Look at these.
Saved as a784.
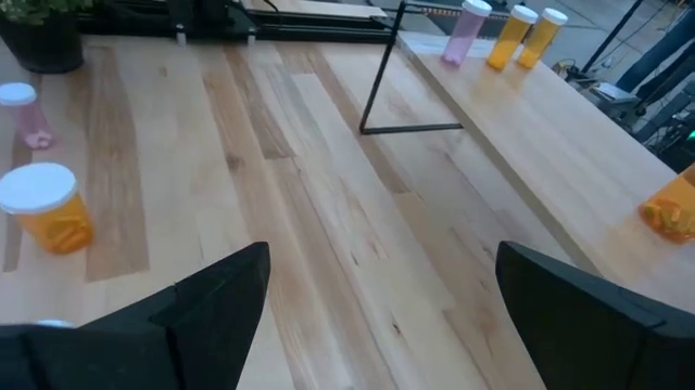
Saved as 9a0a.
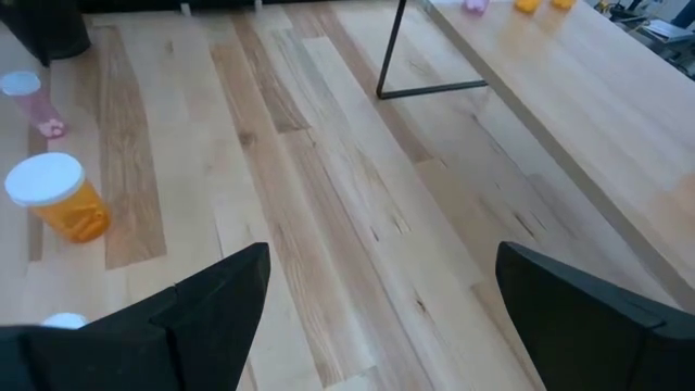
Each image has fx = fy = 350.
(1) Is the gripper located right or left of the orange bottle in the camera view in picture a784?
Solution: Right.
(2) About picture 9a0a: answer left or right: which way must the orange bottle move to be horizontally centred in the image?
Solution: Right.
